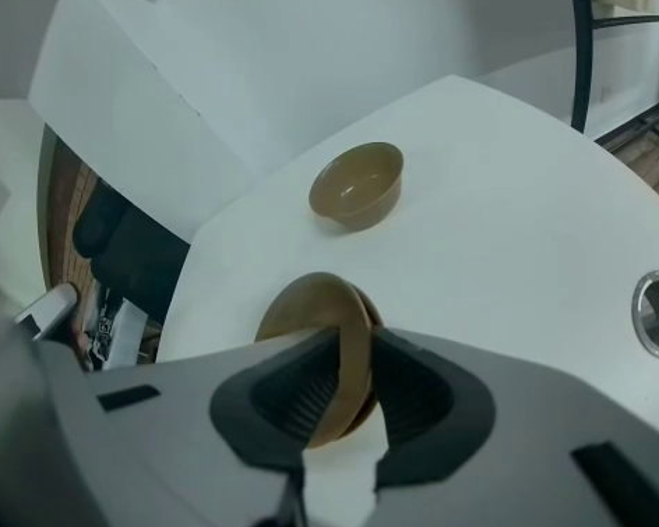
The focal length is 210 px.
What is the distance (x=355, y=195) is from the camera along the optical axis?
253mm

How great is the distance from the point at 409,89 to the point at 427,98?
0.241m

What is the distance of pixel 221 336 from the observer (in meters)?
0.297

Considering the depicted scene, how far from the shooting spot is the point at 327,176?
25.0 cm

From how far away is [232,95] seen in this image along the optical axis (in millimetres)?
421

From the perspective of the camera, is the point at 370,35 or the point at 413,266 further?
the point at 370,35

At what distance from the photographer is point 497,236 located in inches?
5.76

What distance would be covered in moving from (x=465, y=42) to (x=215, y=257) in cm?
84.9

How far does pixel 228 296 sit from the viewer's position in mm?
332

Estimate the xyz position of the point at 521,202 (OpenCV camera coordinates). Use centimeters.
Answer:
(17.6, -5.0, 14.1)

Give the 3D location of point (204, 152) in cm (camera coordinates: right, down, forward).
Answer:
(-30.0, -24.5, 41.5)

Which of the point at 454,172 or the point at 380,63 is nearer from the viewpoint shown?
the point at 454,172

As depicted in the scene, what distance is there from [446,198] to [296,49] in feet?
1.734

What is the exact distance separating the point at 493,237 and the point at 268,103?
2.002 feet

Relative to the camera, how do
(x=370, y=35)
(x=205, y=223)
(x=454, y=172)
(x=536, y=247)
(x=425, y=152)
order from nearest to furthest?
1. (x=536, y=247)
2. (x=454, y=172)
3. (x=425, y=152)
4. (x=370, y=35)
5. (x=205, y=223)

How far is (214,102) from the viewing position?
15.01 inches

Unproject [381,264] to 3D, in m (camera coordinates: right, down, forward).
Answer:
(0.051, 0.001, 0.204)

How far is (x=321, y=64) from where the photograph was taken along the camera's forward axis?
391mm

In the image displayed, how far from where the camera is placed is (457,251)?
164 mm

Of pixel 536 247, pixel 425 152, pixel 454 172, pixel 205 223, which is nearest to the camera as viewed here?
pixel 536 247

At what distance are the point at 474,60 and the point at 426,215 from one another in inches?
24.58

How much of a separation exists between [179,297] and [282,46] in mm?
649

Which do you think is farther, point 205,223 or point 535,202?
point 205,223
